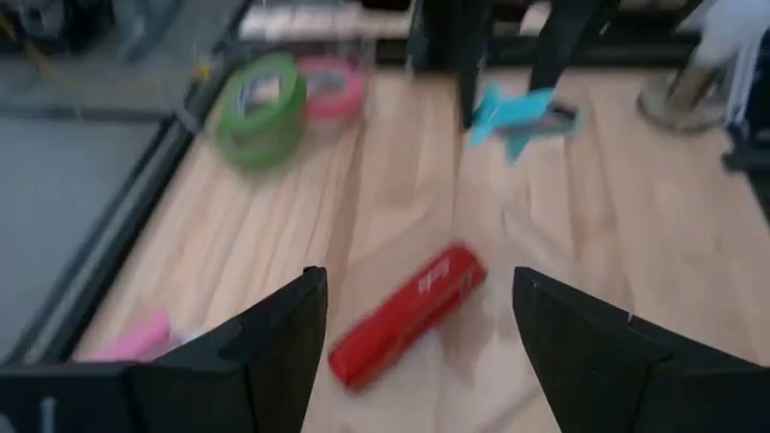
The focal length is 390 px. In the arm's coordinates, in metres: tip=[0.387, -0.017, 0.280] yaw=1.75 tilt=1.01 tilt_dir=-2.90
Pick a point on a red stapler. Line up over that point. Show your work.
Red stapler: pixel (407, 315)
Where the gripper would land: below the image
Error right in the image ≈ -0.017 m
Error up in the image ≈ 0.091 m
Image right, in the arm's axes = (cos(yaw), sin(yaw)) = (cos(1.75), sin(1.75)) = (-0.178, 0.984)
Image up, in the arm's axes = (-sin(yaw), cos(yaw)) = (-0.984, -0.178)
Move = error right · image right + error up · image up = -0.017 · (-0.178, 0.984) + 0.091 · (-0.984, -0.178) = (-0.087, -0.033) m
Goal = tip + move = (0.387, -0.017) + (-0.087, -0.033) = (0.300, -0.050) m
Distance to move = √((-0.087)² + (-0.033)²) = 0.093 m
Lined up to begin with (within 0.02 m)? 0.093 ≥ 0.02, so no
